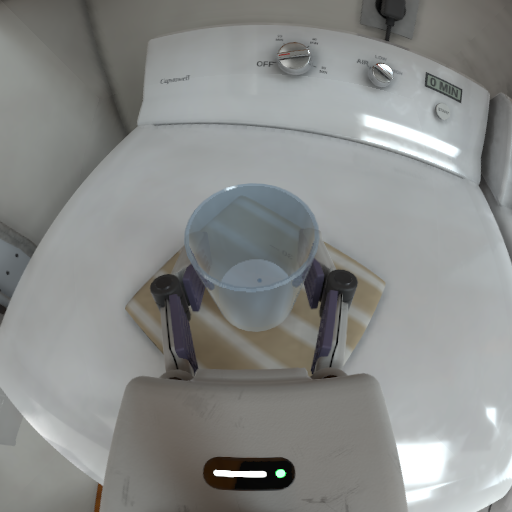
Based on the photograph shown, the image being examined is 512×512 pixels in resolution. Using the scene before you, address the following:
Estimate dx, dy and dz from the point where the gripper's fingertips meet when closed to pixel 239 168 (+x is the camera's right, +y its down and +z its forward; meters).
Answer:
(-0.018, -0.106, 0.127)

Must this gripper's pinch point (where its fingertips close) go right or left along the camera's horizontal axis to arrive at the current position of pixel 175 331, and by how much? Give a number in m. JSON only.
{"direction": "left", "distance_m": 0.029}

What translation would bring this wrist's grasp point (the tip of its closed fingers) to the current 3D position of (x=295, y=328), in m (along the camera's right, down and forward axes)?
(0.029, 0.050, 0.020)

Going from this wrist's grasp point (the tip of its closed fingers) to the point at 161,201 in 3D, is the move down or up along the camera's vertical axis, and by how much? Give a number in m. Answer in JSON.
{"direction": "up", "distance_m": 0.062}

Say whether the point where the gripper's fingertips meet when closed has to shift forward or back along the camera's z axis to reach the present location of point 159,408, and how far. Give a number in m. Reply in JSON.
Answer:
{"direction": "back", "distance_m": 0.092}

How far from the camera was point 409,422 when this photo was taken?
0.387 feet

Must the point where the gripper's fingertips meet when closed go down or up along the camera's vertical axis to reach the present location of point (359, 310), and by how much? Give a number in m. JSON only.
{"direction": "down", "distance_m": 0.040}

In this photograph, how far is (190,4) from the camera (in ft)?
0.895

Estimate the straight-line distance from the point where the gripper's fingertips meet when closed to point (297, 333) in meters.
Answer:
0.064

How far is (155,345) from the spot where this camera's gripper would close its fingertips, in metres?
0.103

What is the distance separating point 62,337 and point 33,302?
0.076m

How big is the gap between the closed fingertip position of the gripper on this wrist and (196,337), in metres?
0.073

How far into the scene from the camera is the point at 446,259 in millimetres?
191

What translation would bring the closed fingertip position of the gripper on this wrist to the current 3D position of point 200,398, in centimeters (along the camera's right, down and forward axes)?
(-1.2, 3.4, -8.9)

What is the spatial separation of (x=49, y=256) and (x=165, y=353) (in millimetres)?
255

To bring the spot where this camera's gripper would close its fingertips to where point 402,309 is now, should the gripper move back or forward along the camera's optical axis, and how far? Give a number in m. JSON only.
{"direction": "forward", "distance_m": 0.031}

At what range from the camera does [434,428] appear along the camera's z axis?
0.361 ft

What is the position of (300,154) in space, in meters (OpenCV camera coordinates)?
(0.058, -0.132, 0.278)

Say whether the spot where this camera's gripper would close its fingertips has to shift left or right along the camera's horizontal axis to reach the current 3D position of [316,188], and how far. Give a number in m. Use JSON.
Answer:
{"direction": "right", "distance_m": 0.068}

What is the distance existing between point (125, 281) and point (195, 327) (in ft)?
0.281
